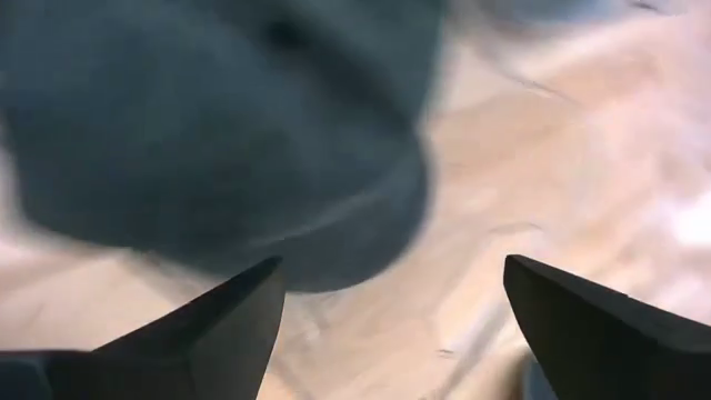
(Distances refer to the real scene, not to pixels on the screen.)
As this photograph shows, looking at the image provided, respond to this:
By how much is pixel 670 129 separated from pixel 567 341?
1.294 ft

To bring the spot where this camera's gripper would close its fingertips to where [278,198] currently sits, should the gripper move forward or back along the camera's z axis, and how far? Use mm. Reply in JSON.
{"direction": "forward", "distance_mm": 107}

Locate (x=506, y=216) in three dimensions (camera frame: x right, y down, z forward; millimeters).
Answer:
(117, 10, 284)

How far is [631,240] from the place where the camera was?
1.126 ft

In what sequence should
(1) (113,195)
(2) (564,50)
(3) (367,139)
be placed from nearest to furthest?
(1) (113,195) < (3) (367,139) < (2) (564,50)

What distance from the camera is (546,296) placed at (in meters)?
0.086

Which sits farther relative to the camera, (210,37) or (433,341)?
(433,341)

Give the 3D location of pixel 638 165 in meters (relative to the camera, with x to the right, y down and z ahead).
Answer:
(0.267, -0.037, 0.339)

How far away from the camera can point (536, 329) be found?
0.299 ft

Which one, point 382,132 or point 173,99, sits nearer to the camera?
point 173,99

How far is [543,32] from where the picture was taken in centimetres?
28.5

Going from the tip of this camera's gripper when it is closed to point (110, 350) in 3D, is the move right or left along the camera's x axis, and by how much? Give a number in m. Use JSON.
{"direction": "left", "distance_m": 0.051}

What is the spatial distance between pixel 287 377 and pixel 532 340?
0.179m

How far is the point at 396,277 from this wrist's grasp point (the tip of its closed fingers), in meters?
0.147

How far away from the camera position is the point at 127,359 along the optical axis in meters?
0.047

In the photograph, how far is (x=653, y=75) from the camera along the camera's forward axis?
0.339 m

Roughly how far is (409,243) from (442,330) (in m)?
0.074

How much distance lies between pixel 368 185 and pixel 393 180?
0.019 meters

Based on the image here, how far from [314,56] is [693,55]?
0.393 m

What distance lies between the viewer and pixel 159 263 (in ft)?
0.643

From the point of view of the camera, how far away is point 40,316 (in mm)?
178

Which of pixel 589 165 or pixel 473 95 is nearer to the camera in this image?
pixel 473 95

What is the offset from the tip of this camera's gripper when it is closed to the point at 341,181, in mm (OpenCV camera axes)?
(-21, -33, 119)

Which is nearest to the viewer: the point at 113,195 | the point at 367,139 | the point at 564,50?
the point at 113,195

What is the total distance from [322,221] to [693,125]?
1.324 feet

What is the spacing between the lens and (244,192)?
0.687ft

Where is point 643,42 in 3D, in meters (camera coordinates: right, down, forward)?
(0.265, -0.149, 0.330)
